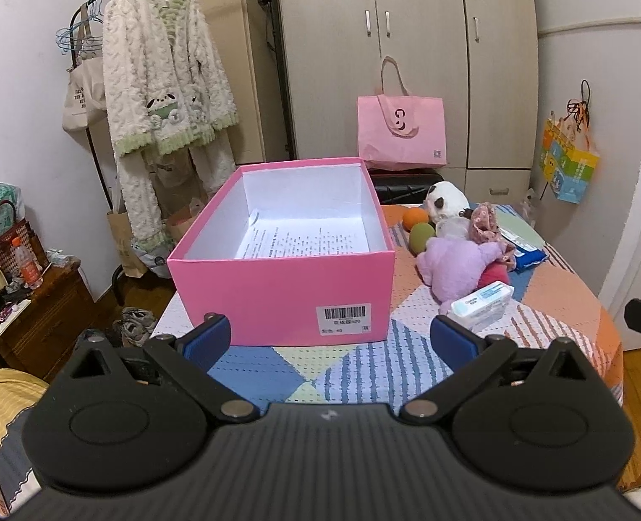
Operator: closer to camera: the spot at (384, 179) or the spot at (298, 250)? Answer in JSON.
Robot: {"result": "spot at (298, 250)"}
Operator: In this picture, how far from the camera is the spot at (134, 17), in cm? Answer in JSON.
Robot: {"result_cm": 61}
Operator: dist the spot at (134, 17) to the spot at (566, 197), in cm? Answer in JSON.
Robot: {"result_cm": 150}
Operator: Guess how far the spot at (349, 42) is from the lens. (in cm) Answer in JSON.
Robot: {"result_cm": 93}
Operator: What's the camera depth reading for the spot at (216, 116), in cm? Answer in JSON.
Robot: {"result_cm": 106}
